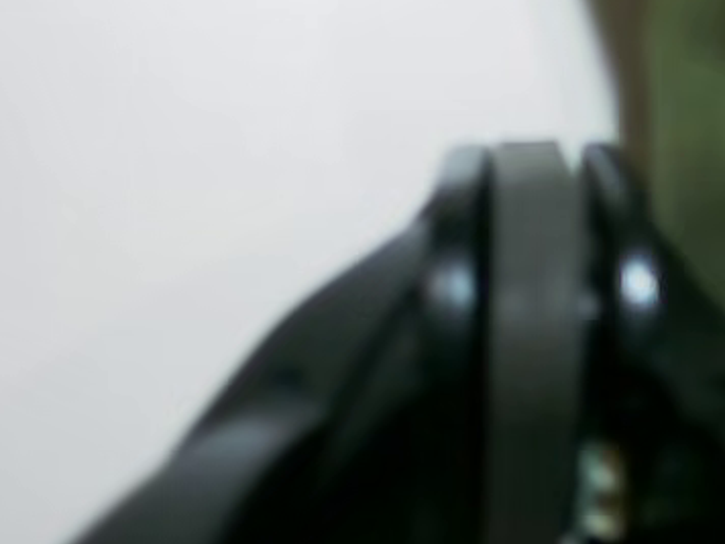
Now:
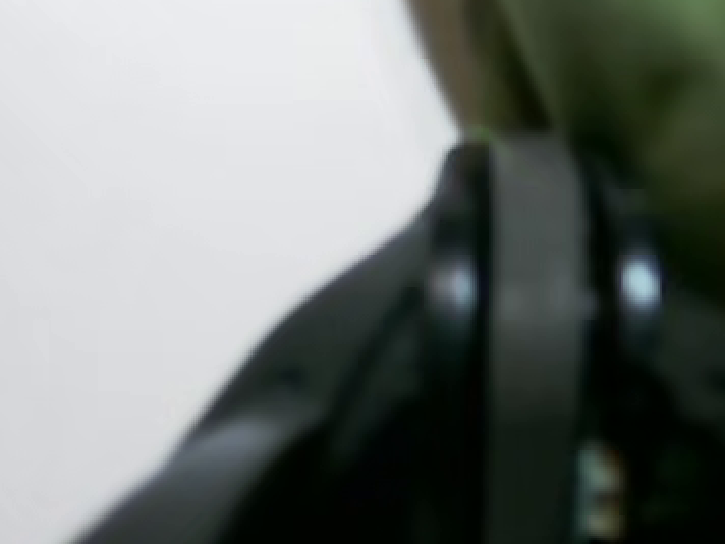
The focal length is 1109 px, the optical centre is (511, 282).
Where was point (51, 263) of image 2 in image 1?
out of view
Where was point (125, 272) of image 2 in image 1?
out of view
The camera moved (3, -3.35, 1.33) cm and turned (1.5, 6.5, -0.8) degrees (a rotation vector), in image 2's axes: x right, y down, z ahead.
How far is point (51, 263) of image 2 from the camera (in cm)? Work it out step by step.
In image 1: out of view, so can't triangulate
Depth by eye ≈ 11.5 cm
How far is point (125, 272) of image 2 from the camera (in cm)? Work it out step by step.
In image 1: out of view, so can't triangulate
Depth by eye ≈ 11.7 cm
